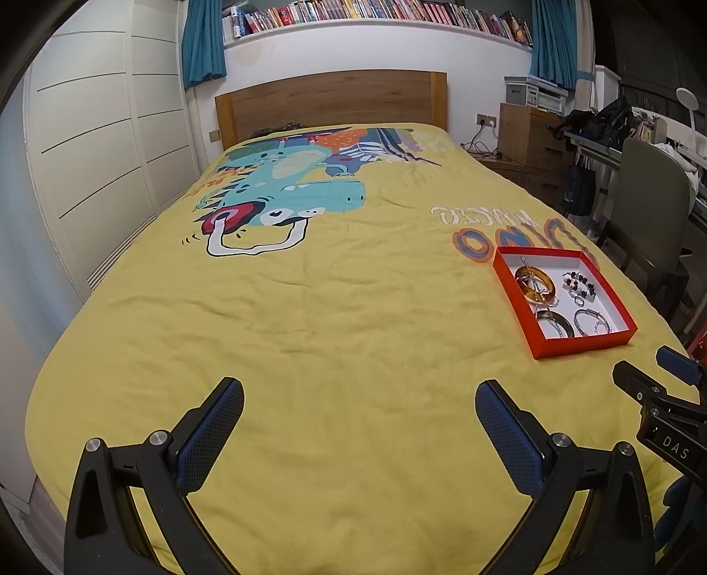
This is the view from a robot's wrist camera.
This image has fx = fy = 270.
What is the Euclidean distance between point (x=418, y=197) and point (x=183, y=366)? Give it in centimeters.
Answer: Roughly 64.9 centimeters.
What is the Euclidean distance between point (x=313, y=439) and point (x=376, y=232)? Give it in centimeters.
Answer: Roughly 39.4 centimeters.
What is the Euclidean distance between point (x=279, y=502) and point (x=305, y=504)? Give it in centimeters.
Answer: Roughly 2.5 centimeters.
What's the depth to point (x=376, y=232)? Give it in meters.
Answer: Roughly 0.517 meters.
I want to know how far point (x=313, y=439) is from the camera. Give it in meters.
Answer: Roughly 0.239 meters.
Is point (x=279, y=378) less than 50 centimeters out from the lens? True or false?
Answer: True.
